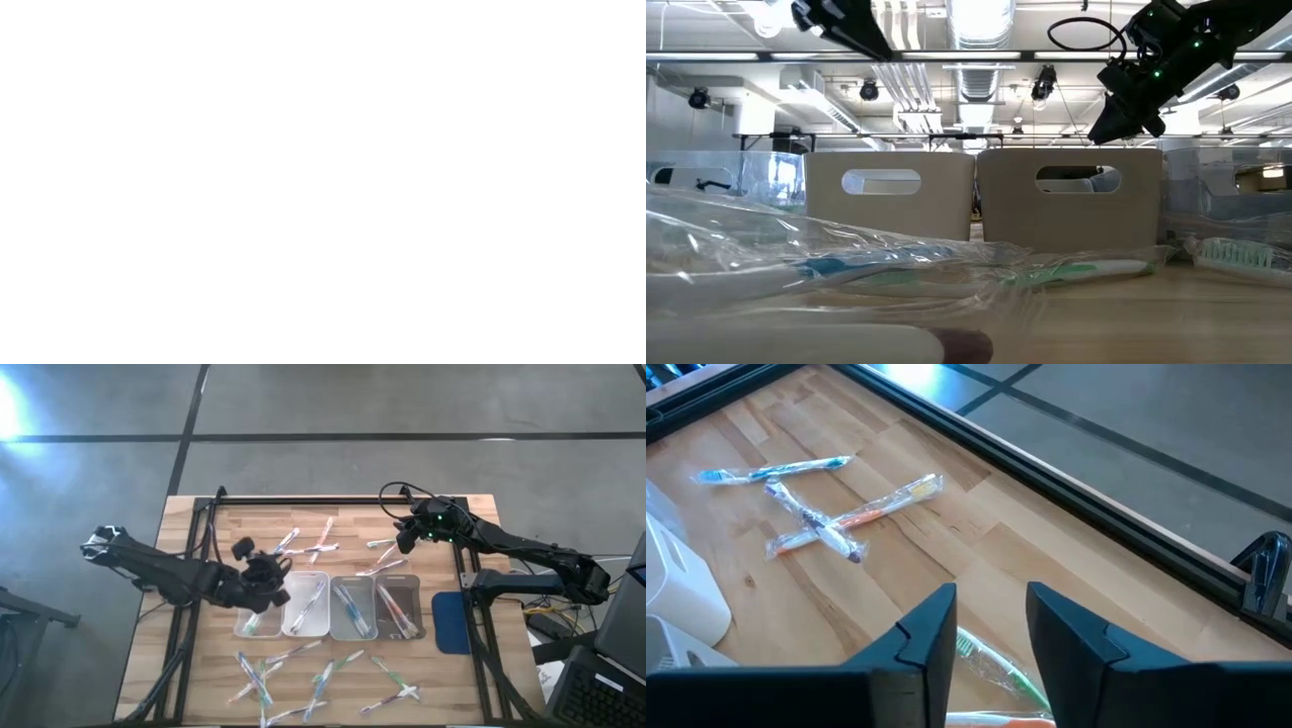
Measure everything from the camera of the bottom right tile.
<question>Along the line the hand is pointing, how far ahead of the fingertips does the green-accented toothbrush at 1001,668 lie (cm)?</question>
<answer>10.4 centimetres.</answer>
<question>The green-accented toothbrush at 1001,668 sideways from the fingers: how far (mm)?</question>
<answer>15 millimetres right.</answer>
